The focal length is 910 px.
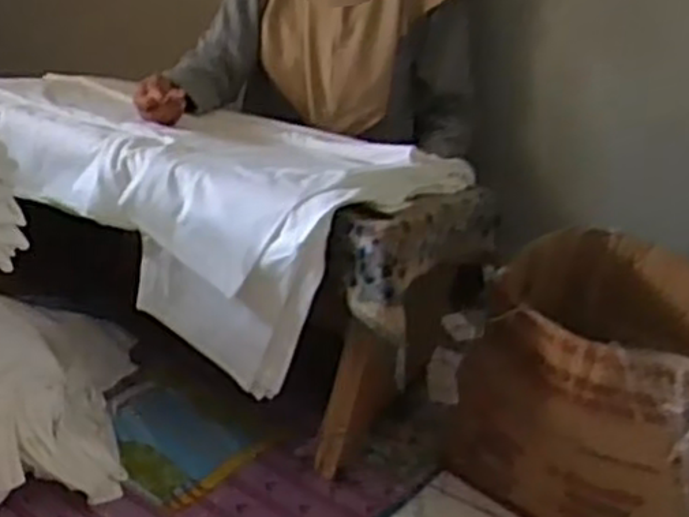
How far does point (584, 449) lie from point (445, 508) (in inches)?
7.84

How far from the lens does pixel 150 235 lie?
3.607 ft

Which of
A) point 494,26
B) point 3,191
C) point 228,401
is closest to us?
point 3,191

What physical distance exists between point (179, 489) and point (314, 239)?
359mm

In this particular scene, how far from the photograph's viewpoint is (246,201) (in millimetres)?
1061

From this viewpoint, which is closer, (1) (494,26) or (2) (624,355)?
(2) (624,355)

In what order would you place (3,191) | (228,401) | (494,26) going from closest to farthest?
(3,191)
(228,401)
(494,26)

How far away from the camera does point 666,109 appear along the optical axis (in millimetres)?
1680

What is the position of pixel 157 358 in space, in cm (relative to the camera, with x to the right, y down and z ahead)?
(-29.6, 15.7, 140.6)

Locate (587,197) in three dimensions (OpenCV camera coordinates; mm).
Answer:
(461, -115, 1884)

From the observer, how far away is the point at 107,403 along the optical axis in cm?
121.9

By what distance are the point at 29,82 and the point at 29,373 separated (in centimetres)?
55.2

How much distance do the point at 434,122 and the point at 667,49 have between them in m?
0.388

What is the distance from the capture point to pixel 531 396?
1.087m

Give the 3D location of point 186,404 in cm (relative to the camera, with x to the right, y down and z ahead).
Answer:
(-22.8, 21.0, 128.1)

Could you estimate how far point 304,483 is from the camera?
45.65 inches

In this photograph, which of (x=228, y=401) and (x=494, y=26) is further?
(x=494, y=26)

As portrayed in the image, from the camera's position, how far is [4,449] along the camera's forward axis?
0.991m

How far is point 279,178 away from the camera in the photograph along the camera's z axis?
3.564ft

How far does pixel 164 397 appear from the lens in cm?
128.3

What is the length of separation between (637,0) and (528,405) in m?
0.855

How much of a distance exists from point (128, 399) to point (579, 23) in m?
1.061
